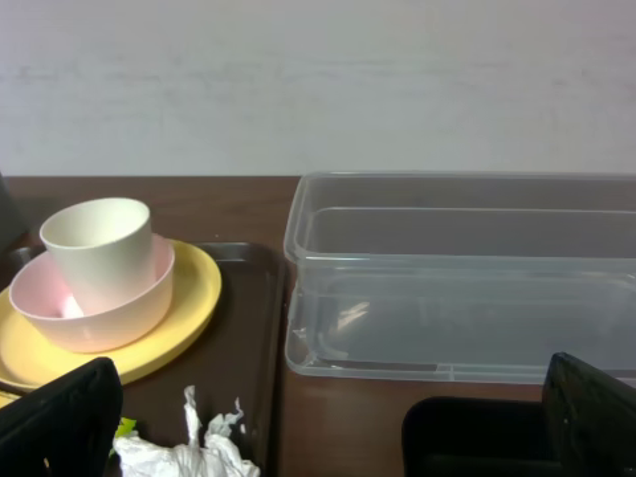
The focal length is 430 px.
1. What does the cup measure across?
roughly 2.6 inches
